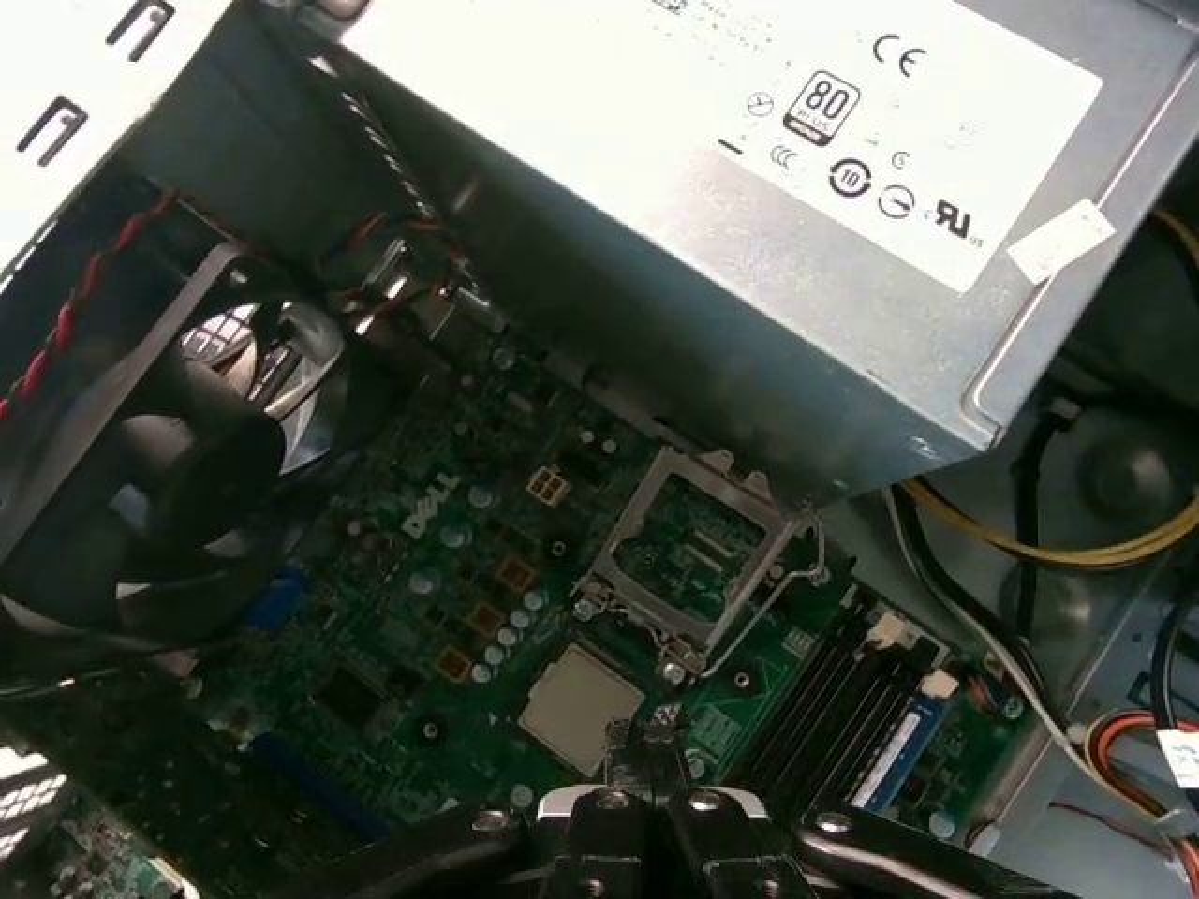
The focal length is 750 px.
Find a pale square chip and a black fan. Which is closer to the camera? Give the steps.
Pale square chip: at (581, 693), depth ≈ 24.3 cm
Black fan: at (177, 515), depth ≈ 15.7 cm
Compare the depths: 15.7 < 24.3
Closer to the camera: black fan
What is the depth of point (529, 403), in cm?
26.4
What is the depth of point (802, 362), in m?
0.126
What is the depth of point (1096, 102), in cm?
11.7
